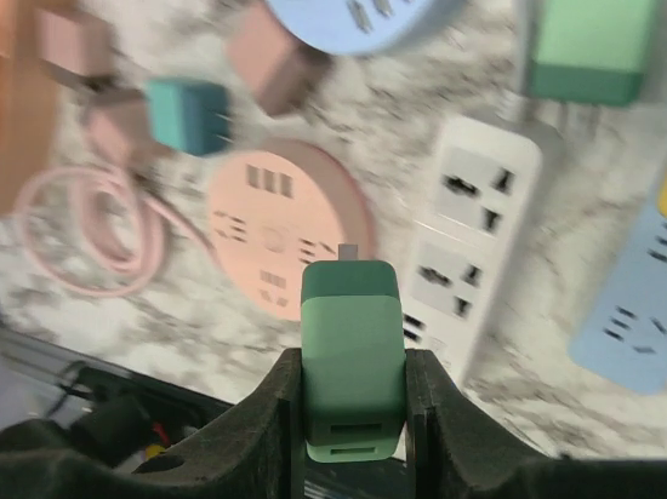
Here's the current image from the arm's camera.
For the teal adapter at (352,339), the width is 25 mm.
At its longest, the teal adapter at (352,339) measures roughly 52 mm.
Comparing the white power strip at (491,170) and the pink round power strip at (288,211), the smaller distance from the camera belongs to the white power strip.
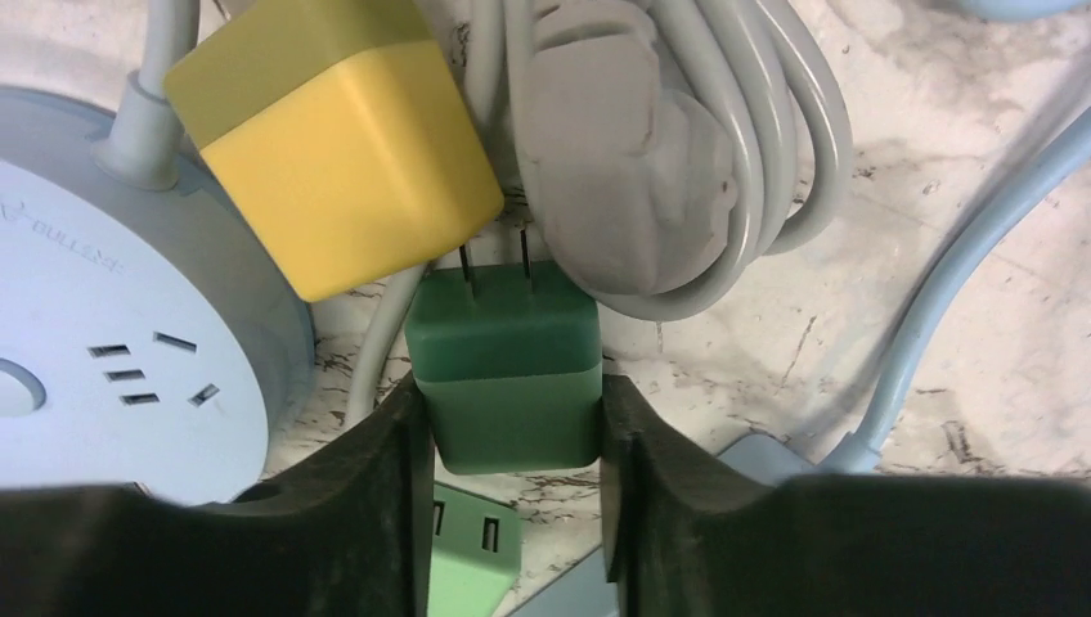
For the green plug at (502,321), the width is 40 mm.
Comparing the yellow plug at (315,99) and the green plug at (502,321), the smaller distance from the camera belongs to the yellow plug.
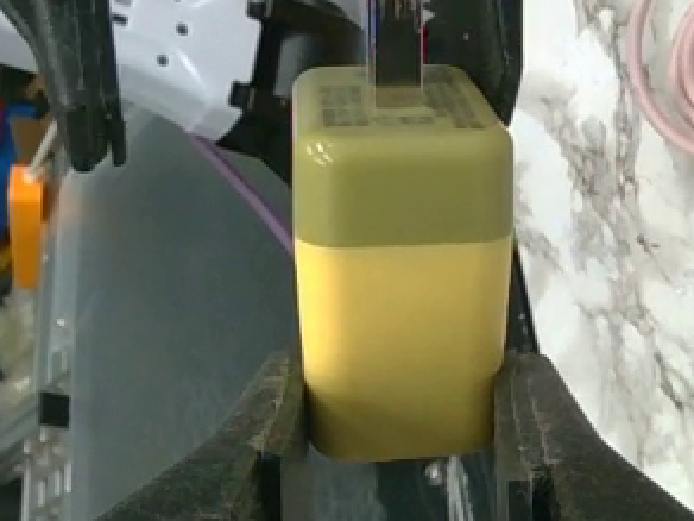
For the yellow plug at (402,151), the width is 26 mm.
